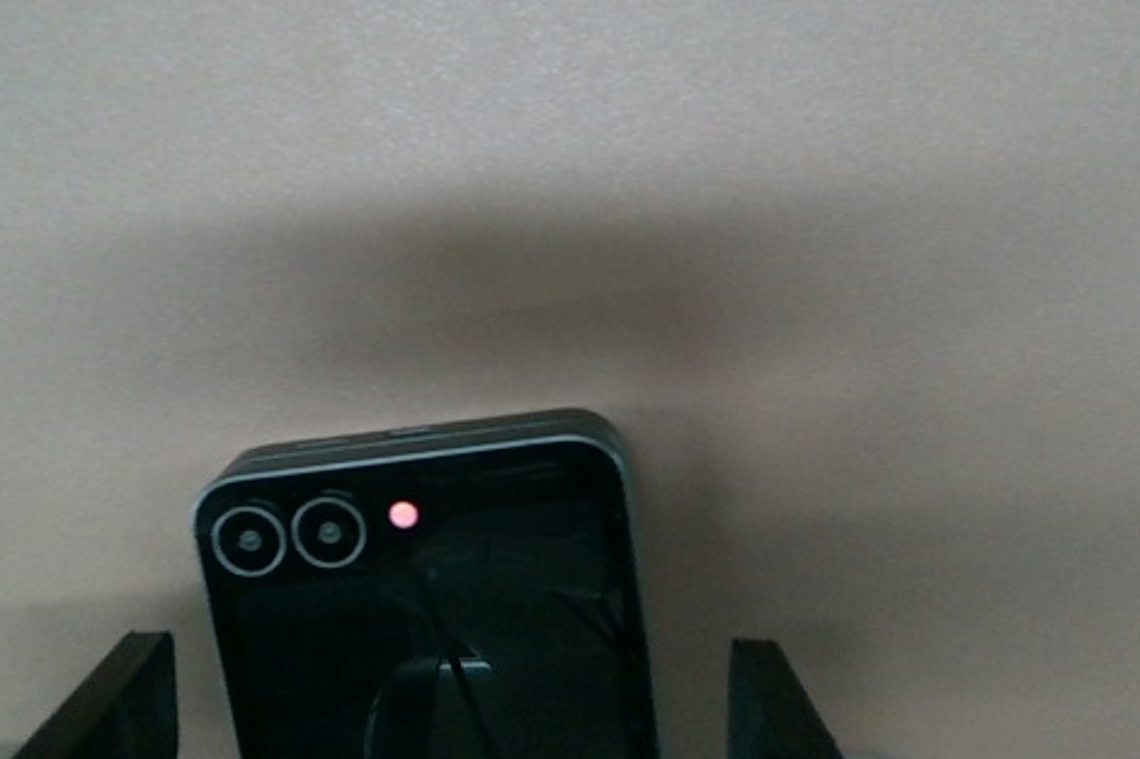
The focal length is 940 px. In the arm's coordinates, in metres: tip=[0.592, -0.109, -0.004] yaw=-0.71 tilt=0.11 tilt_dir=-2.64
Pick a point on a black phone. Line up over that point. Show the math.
Black phone: pixel (435, 646)
Where the gripper would land: (455, 659)
Gap right in the image ≈ -0.001 m
Gap up in the image ≈ 0.011 m
Image right, in the arm's axes = (cos(yaw), sin(yaw)) = (cos(-0.71), sin(-0.71)) = (0.758, -0.652)
Image up, in the arm's axes = (-sin(yaw), cos(yaw)) = (0.652, 0.758)
Move = gap right × image right + gap up × image up = -0.001 × (0.758, -0.652) + 0.011 × (0.652, 0.758) = (0.006, 0.009) m
Goal = tip + move = (0.592, -0.109) + (0.006, 0.009) = (0.598, -0.100) m
Distance to move = √(0.006² + 0.009²) = 0.011 m
Lined up before the move (within 0.02 m)? 0.011 < 0.02, so yes
